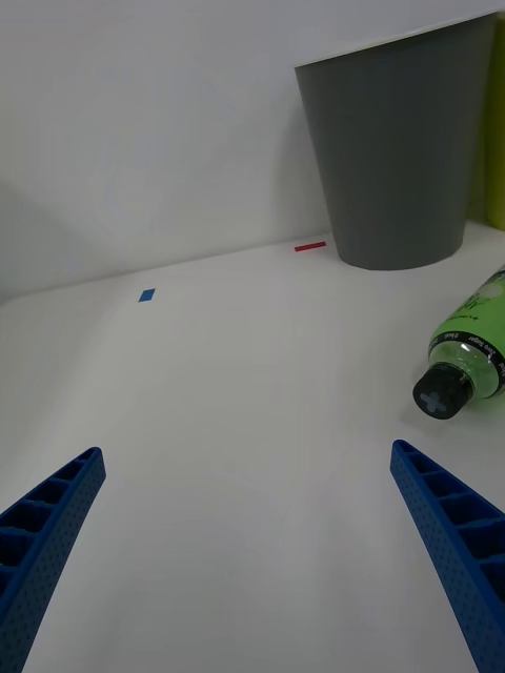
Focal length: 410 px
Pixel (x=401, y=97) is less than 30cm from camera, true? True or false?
False

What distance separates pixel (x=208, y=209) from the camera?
62.4cm

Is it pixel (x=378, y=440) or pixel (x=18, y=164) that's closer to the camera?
Pixel (x=378, y=440)

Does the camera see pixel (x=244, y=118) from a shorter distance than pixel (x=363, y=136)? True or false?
False

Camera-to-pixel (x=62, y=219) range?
63.5cm

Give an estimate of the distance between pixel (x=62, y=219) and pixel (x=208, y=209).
22.8cm

